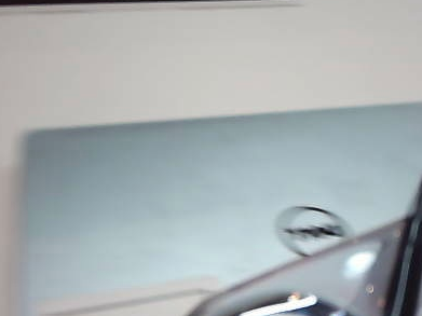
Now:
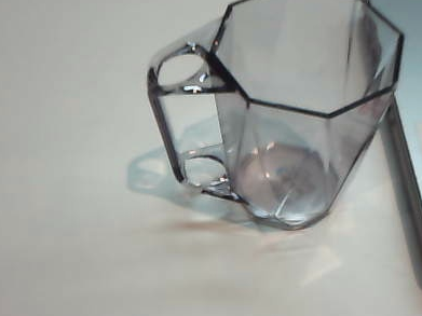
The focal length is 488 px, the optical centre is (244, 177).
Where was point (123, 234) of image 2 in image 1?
out of view
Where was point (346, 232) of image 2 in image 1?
out of view
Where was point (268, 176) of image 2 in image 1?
out of view
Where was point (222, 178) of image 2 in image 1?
out of view
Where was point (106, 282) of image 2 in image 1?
out of view
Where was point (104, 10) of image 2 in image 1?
out of view
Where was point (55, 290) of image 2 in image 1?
out of view
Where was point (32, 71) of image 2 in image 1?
out of view
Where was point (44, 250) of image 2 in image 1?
out of view
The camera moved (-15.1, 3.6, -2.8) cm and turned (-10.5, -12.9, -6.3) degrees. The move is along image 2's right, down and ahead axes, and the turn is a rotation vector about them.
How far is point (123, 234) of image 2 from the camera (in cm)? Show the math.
Match in image 1: out of view, so can't triangulate
Depth by eye: about 26.7 cm
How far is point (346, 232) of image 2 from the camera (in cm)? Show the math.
Match in image 1: out of view, so can't triangulate
Depth by eye: about 26.8 cm
